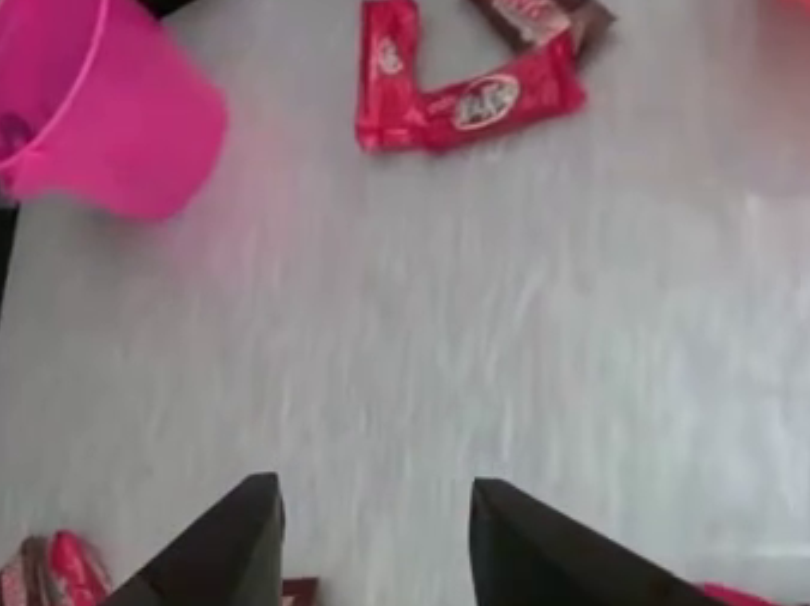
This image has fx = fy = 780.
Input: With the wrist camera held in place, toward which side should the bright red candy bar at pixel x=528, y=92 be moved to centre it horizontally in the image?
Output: left
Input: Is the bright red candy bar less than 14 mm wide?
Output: no
